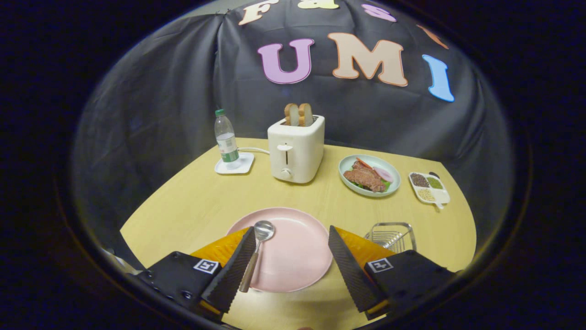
Figure out the depth difference between the white toaster @ (295, 151) and the closer pink plate @ (297, 248)
Round it. Tell me briefly.
4 inches, approximately.
What distance is point (386, 220) from the camera at? Round it. Answer in a sentence.
Point (386, 220) sits about 12 inches away.
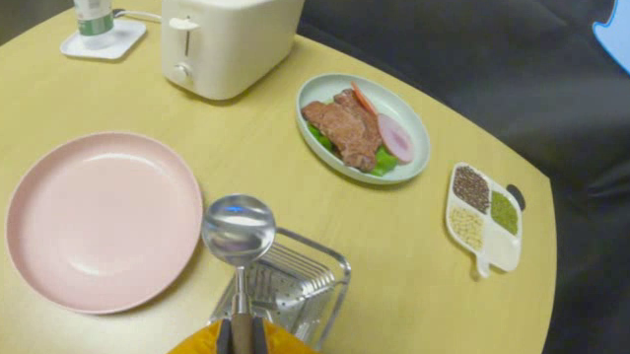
What distance is the toaster @ (229, 34) from the camera at? Round it. Answer in a sentence.
The toaster @ (229, 34) sits about 13 inches away.
